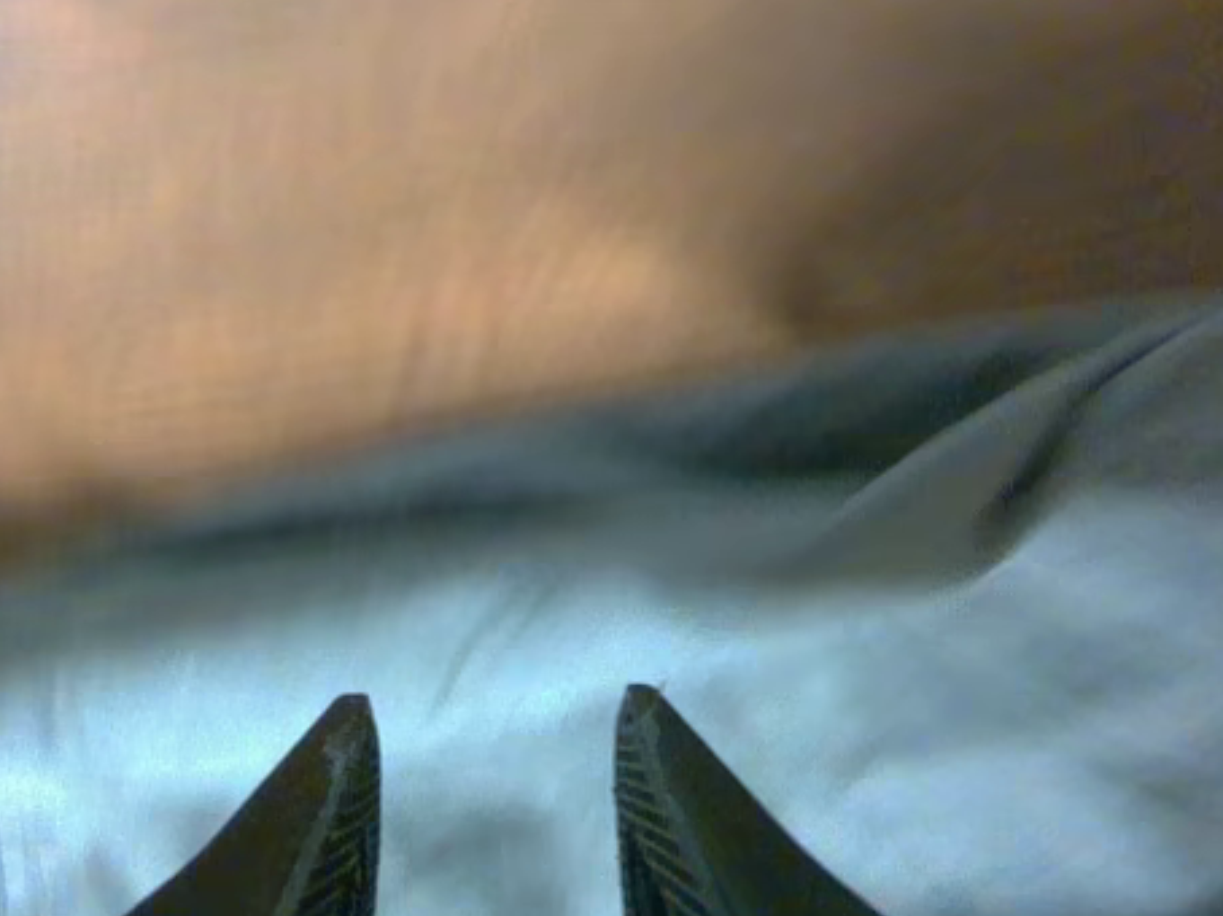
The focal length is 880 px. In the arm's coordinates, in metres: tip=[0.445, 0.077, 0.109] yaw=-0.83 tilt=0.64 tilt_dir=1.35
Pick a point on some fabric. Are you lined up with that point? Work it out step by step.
Fabric: pixel (963, 561)
Going straight down, the gripper lands at: (690, 634)
Offset right in the image ≈ 0.056 m
Offset up in the image ≈ 0.019 m
Image right, in the arm's axes = (cos(yaw), sin(yaw)) = (cos(-0.83), sin(-0.83)) = (0.675, -0.738)
Image up, in the arm's axes = (-sin(yaw), cos(yaw)) = (0.738, 0.675)
Move = offset right · image right + offset up · image up = 0.056 · (0.675, -0.738) + 0.019 · (0.738, 0.675) = (0.052, -0.029) m
Target = tip + move = (0.445, 0.077) + (0.052, -0.029) = (0.497, 0.048) m
Length of the move = √(0.052² + (-0.029)²) = 0.060 m
Lined up (within 0.02 m)? 0.060 ≥ 0.02, so no
